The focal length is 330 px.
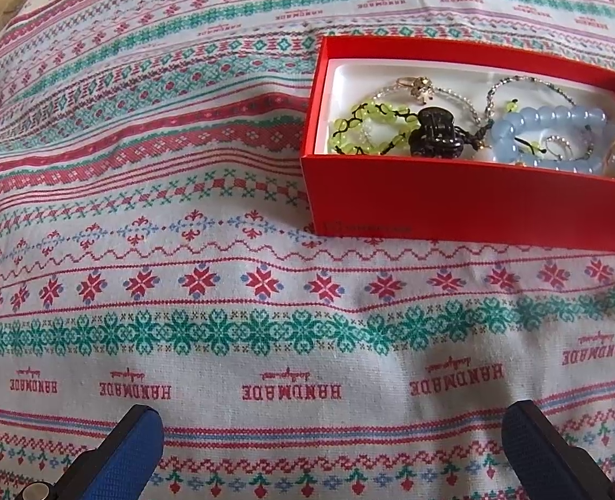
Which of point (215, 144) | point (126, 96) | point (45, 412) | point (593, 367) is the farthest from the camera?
point (126, 96)

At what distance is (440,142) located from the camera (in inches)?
6.06

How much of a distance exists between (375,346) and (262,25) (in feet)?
0.914

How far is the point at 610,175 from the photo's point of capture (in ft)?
0.467

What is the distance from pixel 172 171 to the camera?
0.708ft

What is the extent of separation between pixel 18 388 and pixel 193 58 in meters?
0.249

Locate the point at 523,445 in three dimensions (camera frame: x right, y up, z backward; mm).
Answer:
(55, -49, -81)

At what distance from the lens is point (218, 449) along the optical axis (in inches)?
5.70

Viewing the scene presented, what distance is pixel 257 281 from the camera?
17.2 cm

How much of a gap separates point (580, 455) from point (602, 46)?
37.9cm

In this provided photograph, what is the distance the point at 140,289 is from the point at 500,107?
7.87 inches

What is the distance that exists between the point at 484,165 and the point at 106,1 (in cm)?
46.3

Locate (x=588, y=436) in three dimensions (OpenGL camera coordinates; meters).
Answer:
(0.119, -0.077, -0.122)

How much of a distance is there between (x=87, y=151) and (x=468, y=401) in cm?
28.8

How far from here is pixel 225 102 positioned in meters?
0.247

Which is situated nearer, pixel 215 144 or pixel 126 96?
pixel 215 144

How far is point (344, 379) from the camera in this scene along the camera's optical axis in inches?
6.05

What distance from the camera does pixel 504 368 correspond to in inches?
5.78

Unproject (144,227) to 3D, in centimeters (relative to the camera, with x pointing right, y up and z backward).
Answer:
(-8.4, 1.3, -19.2)

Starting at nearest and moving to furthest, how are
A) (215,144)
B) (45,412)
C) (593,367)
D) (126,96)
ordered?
(593,367)
(45,412)
(215,144)
(126,96)

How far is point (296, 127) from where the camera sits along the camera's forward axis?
22.9 cm

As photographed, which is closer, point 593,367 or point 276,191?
point 593,367

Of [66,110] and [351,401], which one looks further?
[66,110]
